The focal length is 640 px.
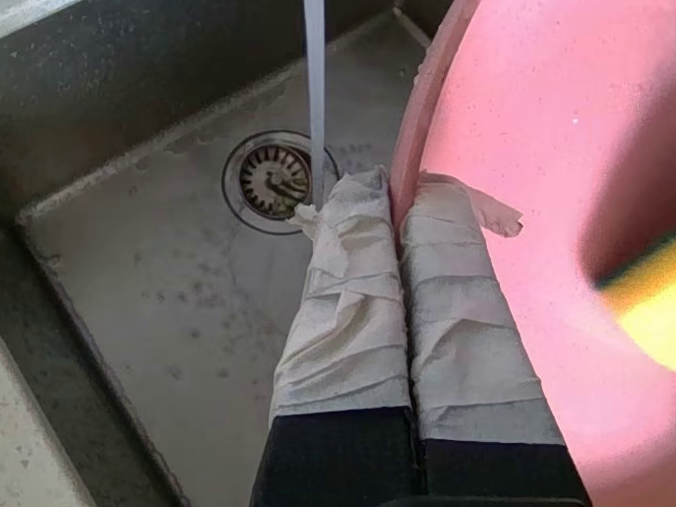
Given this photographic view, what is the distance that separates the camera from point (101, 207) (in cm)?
60.9

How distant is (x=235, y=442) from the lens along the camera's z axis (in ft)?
1.82

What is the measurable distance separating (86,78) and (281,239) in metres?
0.23

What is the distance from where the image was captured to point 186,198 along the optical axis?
622 mm

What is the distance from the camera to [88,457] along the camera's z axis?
0.37m

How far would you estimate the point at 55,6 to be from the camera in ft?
1.45

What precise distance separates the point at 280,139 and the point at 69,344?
0.930 feet

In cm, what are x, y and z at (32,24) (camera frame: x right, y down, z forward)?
(-21.5, -16.2, 44.0)

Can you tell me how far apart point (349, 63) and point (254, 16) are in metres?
0.14

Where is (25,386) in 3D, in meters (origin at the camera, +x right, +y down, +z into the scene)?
(-0.168, 0.072, 0.345)

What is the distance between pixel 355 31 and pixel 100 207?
329 mm

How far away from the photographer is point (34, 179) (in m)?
0.57

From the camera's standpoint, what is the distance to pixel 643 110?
19.1 centimetres

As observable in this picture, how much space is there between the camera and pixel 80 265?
1.940ft

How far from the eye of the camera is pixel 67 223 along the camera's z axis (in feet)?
1.97

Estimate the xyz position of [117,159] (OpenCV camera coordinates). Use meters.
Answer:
(-0.213, -0.091, 0.615)

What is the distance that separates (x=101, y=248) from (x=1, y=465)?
30.0cm

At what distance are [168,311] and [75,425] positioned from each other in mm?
207
